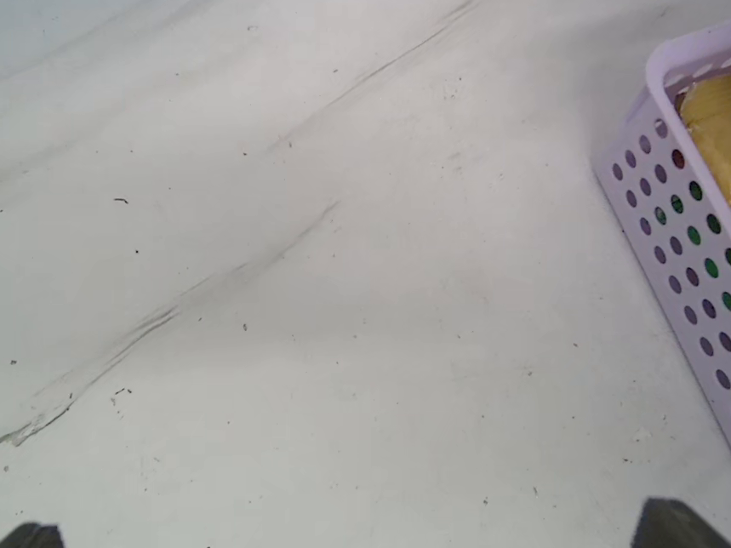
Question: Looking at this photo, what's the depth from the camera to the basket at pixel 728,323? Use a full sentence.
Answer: From the viewpoint of this photo, the basket at pixel 728,323 is 26.3 centimeters away.

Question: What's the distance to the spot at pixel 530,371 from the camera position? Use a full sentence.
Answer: Measured from the camera, the spot at pixel 530,371 is 29.8 centimeters away.

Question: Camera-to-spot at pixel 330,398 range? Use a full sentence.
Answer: The spot at pixel 330,398 lies at roughly 28.6 centimeters from the camera.

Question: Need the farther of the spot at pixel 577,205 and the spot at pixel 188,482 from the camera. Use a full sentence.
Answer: Between the spot at pixel 577,205 and the spot at pixel 188,482, the greater distance from the camera belongs to the spot at pixel 577,205.

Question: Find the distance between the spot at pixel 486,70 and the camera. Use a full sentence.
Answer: The distance between the lens and the spot at pixel 486,70 is 33.3 centimeters.

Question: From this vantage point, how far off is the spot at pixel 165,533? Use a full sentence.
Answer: The spot at pixel 165,533 sits 26.7 centimeters from the camera.

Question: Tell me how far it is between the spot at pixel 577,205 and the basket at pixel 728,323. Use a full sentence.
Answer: As the crow flies, the spot at pixel 577,205 to the basket at pixel 728,323 is 8.8 centimeters.

